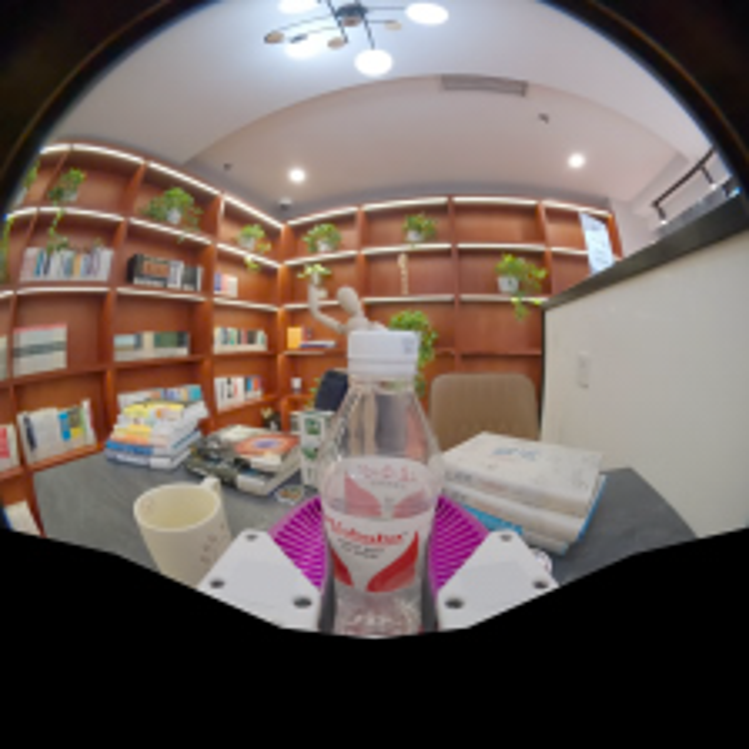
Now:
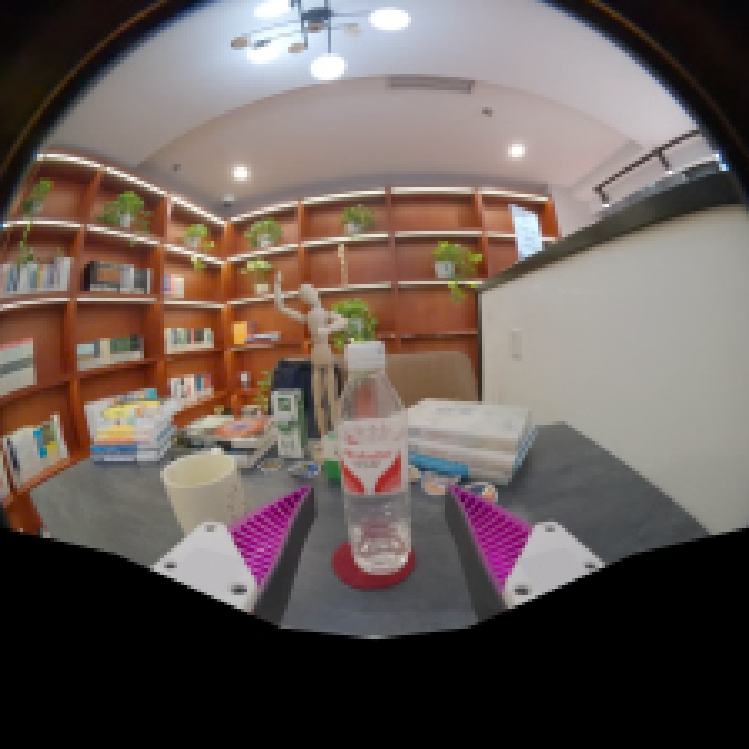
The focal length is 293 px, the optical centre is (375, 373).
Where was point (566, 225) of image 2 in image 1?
[628, 244]
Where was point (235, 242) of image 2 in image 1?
[293, 245]
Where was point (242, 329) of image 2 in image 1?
[296, 333]
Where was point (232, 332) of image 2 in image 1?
[286, 336]
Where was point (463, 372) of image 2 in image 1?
[524, 398]
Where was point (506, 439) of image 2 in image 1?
[575, 500]
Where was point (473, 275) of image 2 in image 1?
[537, 292]
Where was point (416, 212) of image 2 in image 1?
[479, 223]
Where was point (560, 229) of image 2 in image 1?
[622, 247]
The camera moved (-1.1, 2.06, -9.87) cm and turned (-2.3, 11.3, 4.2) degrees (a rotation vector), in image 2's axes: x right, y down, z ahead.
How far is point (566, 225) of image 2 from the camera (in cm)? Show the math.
Match in image 1: (628, 244)
Lens distortion: too large to triangulate
Depth ~ 193.8 cm
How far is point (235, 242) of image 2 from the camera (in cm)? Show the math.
Match in image 1: (293, 245)
Lens distortion: too large to triangulate
Depth ~ 243.4 cm
